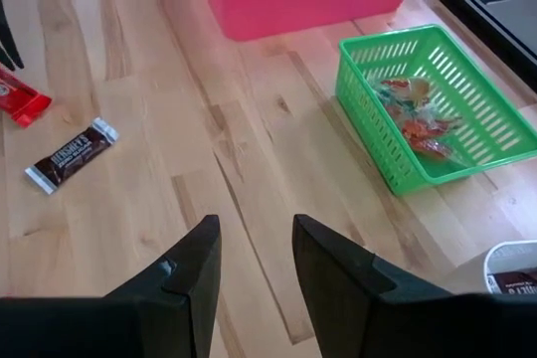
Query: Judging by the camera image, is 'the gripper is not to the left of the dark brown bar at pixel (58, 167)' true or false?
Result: True
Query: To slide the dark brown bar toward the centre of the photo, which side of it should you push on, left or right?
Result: Left
